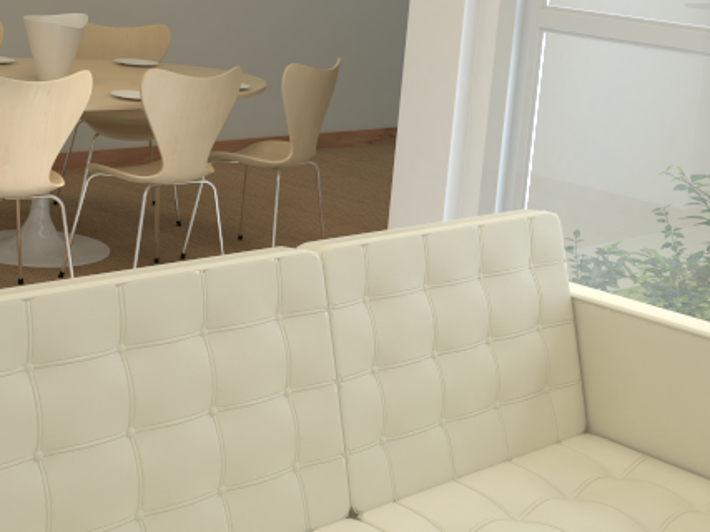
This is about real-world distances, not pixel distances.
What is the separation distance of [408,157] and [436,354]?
2474 mm

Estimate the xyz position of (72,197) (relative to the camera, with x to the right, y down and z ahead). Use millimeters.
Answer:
(-1411, -344, 7331)

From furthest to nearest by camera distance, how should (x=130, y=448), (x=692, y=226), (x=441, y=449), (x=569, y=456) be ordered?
(x=692, y=226), (x=569, y=456), (x=441, y=449), (x=130, y=448)

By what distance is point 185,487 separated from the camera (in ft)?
8.24

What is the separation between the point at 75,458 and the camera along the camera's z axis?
92.6 inches

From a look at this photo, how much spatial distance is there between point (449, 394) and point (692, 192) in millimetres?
2084

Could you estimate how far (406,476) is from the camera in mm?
2918

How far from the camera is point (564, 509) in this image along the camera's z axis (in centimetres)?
295

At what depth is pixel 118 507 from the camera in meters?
2.41

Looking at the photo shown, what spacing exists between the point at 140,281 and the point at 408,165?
3.05 metres

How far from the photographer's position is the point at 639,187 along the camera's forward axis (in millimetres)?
4964

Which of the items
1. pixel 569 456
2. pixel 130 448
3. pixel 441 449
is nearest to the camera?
pixel 130 448

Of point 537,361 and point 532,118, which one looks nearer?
point 537,361

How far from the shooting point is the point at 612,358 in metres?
3.31

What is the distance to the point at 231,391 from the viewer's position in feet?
8.53

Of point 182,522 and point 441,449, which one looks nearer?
point 182,522

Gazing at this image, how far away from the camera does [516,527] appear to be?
2.84 metres

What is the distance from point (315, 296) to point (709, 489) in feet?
3.19

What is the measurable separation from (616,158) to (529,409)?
1.98m

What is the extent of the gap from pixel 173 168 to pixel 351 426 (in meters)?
2.97

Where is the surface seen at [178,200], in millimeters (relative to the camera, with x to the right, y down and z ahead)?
(-897, -335, 7490)

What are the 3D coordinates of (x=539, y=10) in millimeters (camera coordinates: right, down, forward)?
(650, -895, 5124)
